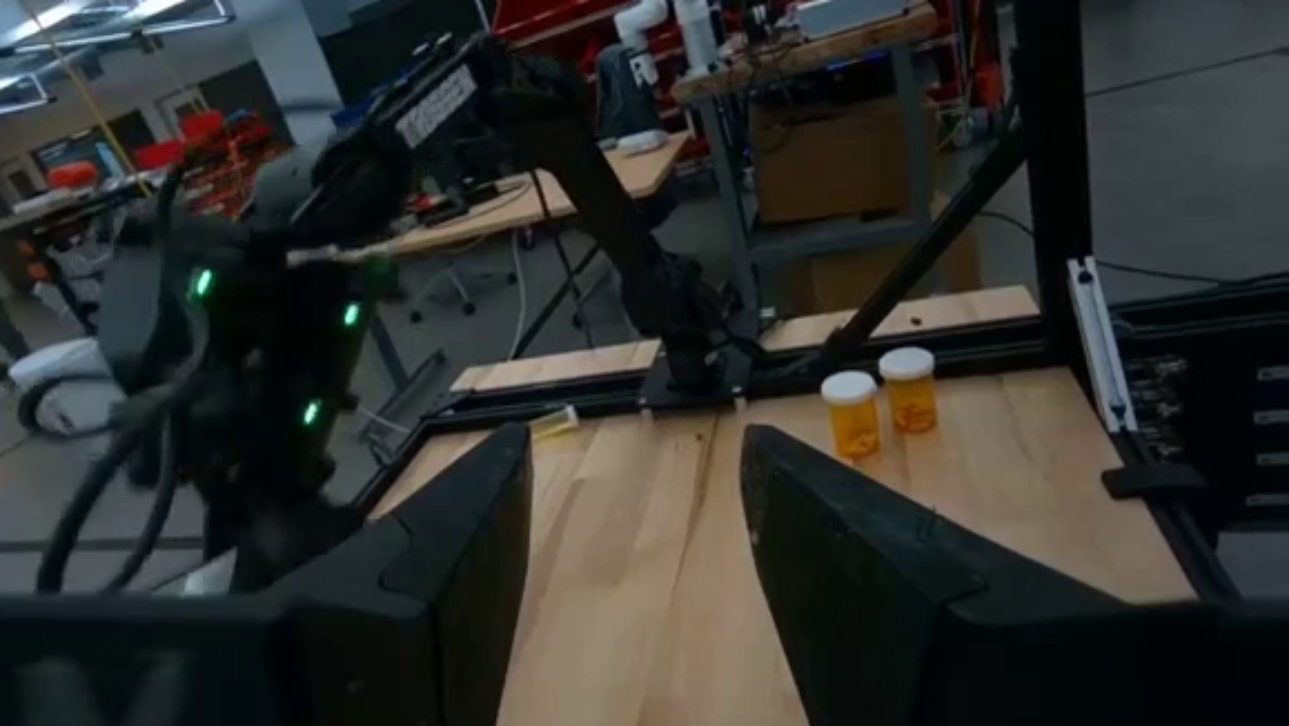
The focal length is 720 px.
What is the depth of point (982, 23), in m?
3.597
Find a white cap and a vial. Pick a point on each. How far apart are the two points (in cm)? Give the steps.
White cap: at (847, 388), depth ≈ 65.3 cm
Vial: at (904, 366), depth ≈ 65.3 cm
Offset in the image plane ≈ 5.7 cm
Depth offset = 65.3 − 65.3 = 0.0 cm
Total distance = √(offset in the image plane² + depth offset²) = √(5.7² + 0.0²) = 5.7 cm
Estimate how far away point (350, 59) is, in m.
4.900
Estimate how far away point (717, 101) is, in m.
2.277
